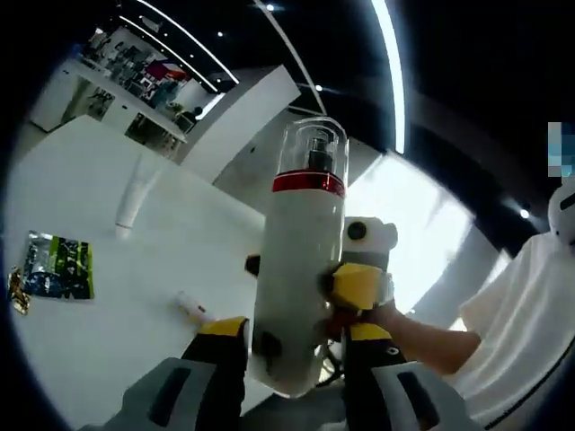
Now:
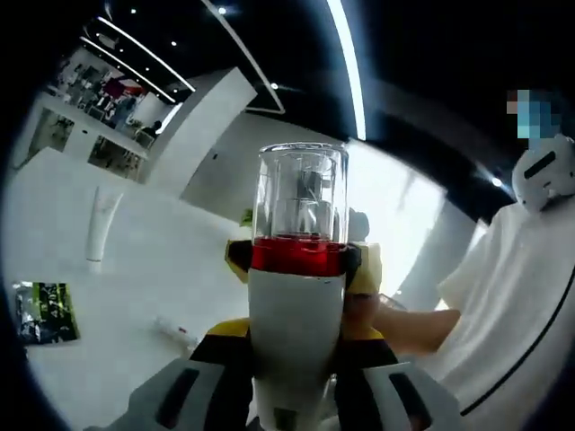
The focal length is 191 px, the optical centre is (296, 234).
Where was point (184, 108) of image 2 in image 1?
[226, 98]
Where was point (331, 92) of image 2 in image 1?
[374, 101]
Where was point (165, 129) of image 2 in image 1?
[206, 116]
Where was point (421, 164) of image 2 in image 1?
[453, 185]
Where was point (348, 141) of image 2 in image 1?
[385, 152]
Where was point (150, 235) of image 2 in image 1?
[182, 214]
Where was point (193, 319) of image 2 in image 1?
[213, 300]
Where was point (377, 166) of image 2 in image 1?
[412, 181]
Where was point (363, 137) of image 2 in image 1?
[401, 151]
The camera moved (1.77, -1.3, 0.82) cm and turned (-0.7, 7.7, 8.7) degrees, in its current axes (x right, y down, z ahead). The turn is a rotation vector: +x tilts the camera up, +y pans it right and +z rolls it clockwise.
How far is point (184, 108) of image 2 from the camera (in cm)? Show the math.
Match in image 1: (226, 98)
Lens distortion: too large to triangulate
Depth ~ 193.9 cm
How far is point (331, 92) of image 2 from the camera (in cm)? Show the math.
Match in image 1: (374, 101)
Lens distortion: too large to triangulate
Depth ~ 204.5 cm
